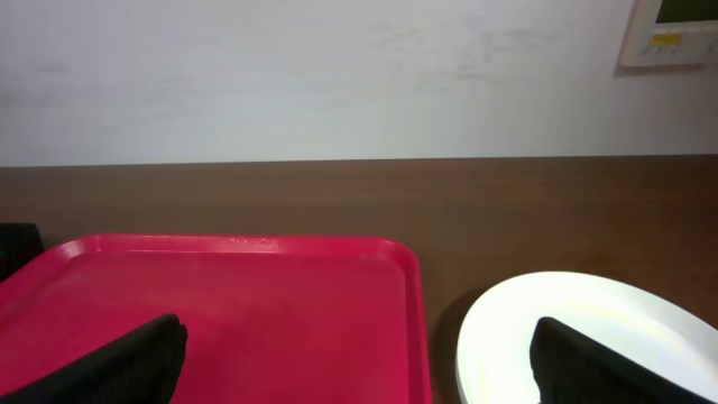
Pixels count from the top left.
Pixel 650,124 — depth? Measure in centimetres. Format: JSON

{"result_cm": 57.3}

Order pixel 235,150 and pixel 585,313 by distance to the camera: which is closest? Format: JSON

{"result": "pixel 585,313"}

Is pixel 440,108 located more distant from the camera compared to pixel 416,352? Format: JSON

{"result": true}

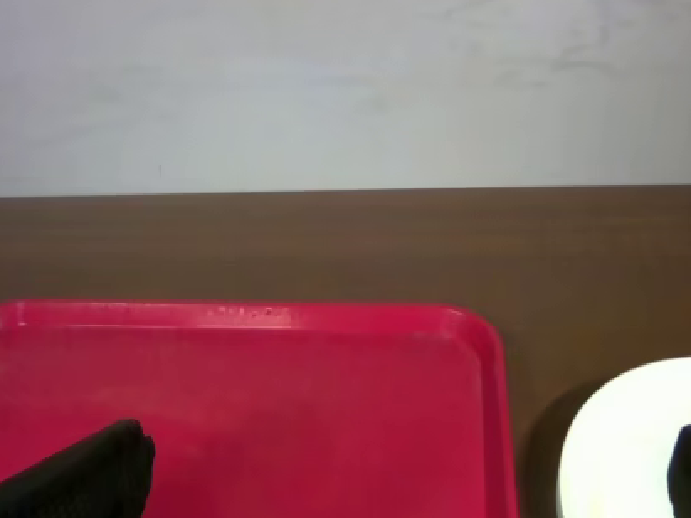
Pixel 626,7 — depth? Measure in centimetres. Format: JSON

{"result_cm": 49.2}

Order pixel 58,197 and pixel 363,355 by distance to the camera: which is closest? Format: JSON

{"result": "pixel 363,355"}

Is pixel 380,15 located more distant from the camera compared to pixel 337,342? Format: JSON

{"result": true}

